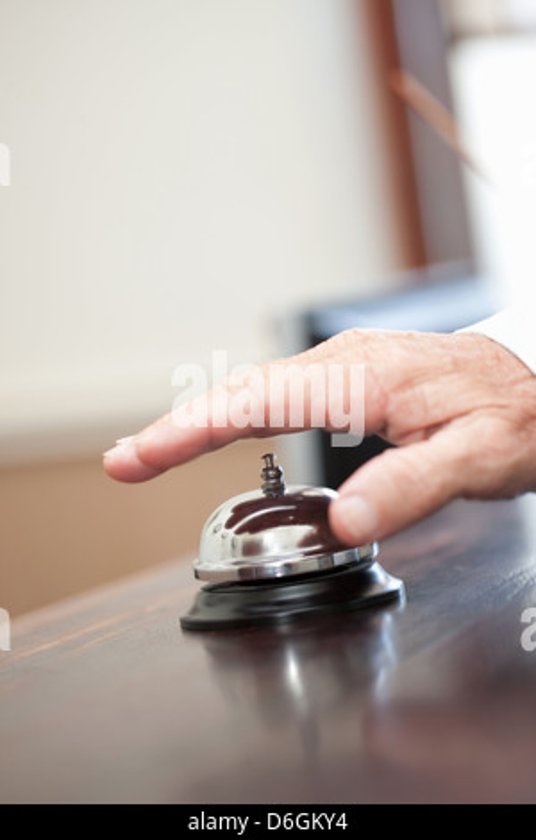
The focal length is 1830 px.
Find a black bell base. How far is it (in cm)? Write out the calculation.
Pixel: (292, 599)
Endpoints: (181, 619), (402, 583)
Apparent span = √((402 - 181)² + (619 - 583)²) = 224 px
Real span ≈ 8.4 cm
Depth = focal length × real span / apparent span = 1830 × 8.4 / 224 = 68.6 cm
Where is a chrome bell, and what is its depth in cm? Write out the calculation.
Pixel: (281, 560)
Endpoints: (193, 563), (401, 581)
Apparent span = √((401 - 193)² + (581 - 563)²) = 209 px
Real span ≈ 7.9 cm
Depth = focal length × real span / apparent span = 1830 × 7.9 / 209 = 69.2 cm
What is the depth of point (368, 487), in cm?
63.9
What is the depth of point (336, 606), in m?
0.68
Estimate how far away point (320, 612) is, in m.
0.68
